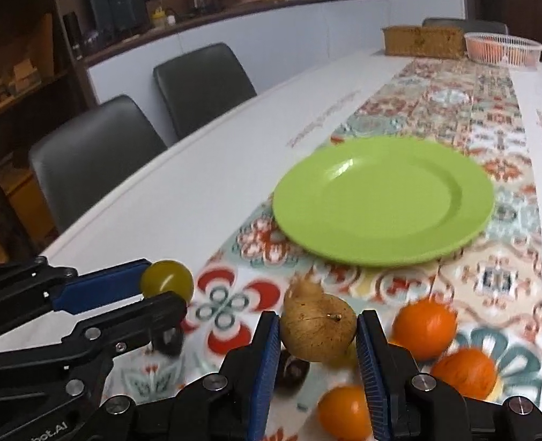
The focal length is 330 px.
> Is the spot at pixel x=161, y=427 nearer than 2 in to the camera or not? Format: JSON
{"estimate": false}
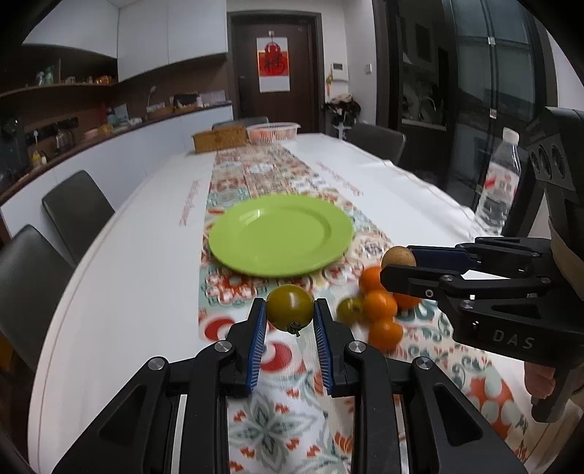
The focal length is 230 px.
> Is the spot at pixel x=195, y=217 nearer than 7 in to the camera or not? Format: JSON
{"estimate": false}
